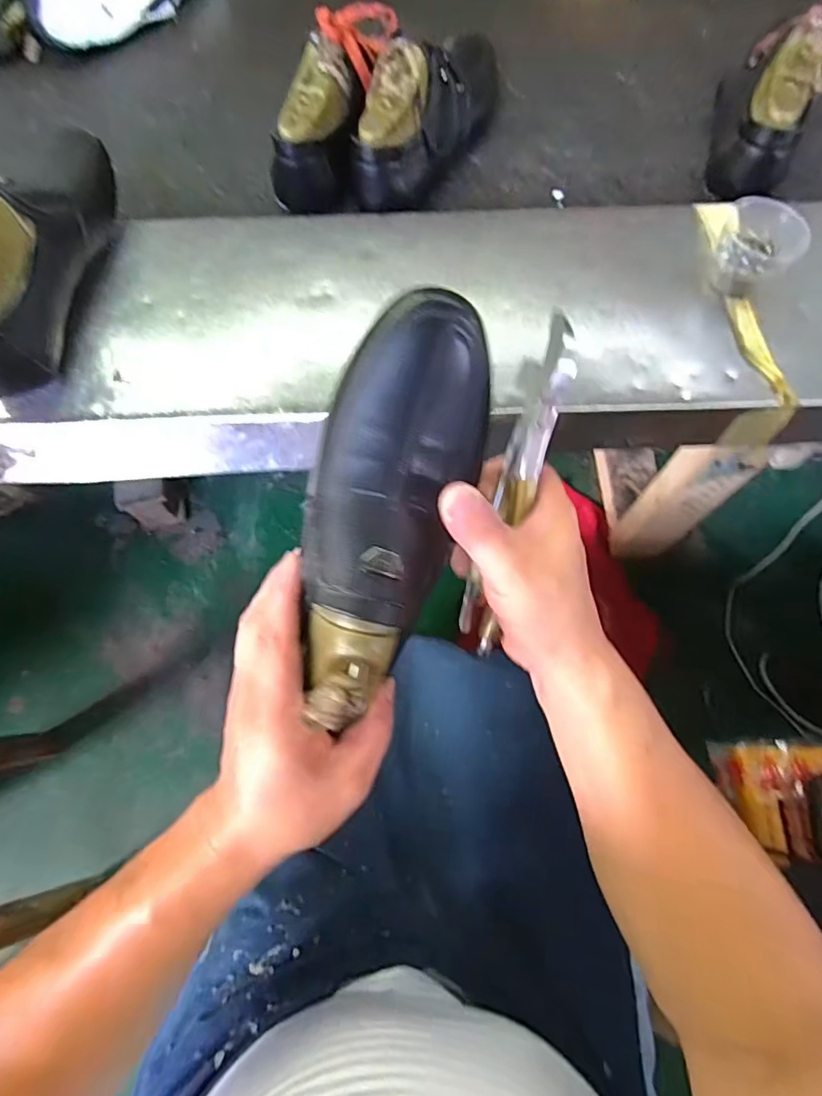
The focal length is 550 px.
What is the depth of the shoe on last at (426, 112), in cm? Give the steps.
Endpoints: (456, 37), (407, 210)
Actual size ≈ 17.6 cm
Size in the image = √((456 − 407)² + (210 − 37)²) = 180 px
Depth = focal length × actual size ÷ size in the image = 550 × 17.6 ÷ 180 = 53.8 cm
